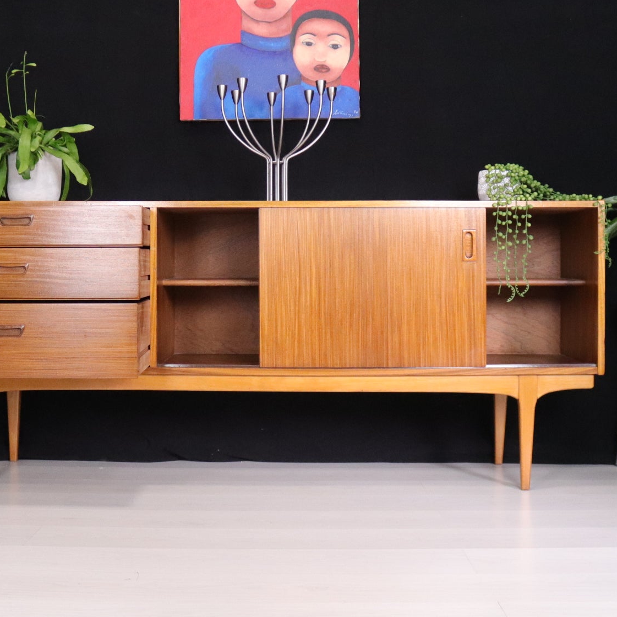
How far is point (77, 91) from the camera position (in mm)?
2762

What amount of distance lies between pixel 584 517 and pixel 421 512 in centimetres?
41

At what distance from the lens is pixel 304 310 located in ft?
7.82

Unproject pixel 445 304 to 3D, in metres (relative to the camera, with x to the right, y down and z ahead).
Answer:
(0.39, -0.01, 2.39)

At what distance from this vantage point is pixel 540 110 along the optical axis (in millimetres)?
2787

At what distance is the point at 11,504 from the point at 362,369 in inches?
41.0

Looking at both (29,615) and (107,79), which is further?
(107,79)

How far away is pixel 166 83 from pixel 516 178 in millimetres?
1191

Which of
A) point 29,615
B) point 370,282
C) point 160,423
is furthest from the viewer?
point 160,423

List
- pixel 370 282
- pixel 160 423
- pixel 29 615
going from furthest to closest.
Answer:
pixel 160 423, pixel 370 282, pixel 29 615

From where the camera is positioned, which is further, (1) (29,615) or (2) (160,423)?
(2) (160,423)

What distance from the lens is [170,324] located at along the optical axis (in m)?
2.69

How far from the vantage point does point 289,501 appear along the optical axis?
234 cm

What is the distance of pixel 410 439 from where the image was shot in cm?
283

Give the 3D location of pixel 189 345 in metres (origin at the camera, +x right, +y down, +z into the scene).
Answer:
(-0.40, 0.13, 2.79)

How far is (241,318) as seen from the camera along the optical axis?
280 cm

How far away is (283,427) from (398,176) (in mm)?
928

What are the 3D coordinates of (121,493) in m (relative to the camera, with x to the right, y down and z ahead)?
(-0.54, 0.53, 2.40)

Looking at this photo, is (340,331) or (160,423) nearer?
(340,331)

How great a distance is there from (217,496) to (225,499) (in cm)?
4

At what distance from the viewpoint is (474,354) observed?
7.89 ft

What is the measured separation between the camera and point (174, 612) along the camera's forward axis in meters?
1.54

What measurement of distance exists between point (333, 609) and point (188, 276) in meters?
1.45
